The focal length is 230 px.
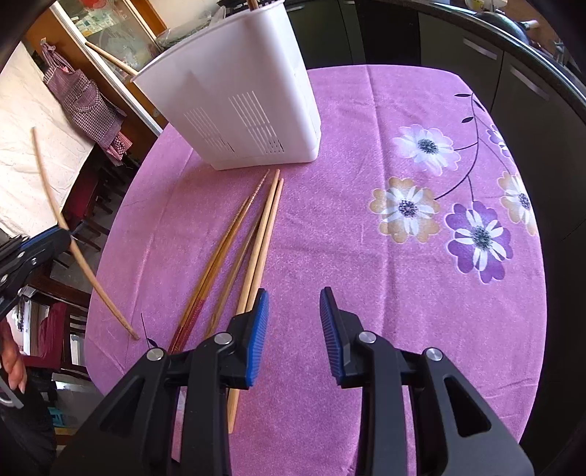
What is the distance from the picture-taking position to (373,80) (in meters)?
0.257

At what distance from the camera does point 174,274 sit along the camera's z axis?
0.218 meters

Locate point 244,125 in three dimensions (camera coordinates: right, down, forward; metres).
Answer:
(-0.041, -0.103, 0.180)

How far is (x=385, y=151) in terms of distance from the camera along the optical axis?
19.9 cm

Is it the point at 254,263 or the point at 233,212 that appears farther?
the point at 233,212

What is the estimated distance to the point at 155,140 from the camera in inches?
41.62

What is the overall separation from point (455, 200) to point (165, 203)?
33.8 centimetres

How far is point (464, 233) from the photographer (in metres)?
0.146

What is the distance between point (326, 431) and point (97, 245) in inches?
93.57

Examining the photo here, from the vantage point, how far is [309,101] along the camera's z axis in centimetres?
17.0

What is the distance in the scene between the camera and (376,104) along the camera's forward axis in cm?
23.2

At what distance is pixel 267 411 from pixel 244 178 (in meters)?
0.228

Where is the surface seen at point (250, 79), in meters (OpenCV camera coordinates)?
(-0.029, -0.118, 0.131)

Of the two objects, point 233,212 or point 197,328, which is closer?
point 197,328

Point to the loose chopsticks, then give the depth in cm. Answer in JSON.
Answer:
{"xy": [223, 249], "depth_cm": 20.5}

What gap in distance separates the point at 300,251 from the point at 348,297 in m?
0.054

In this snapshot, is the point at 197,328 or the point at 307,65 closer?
the point at 197,328

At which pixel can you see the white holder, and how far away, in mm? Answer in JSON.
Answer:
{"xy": [237, 110], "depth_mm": 163}

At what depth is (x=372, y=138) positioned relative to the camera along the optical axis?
21.0 cm
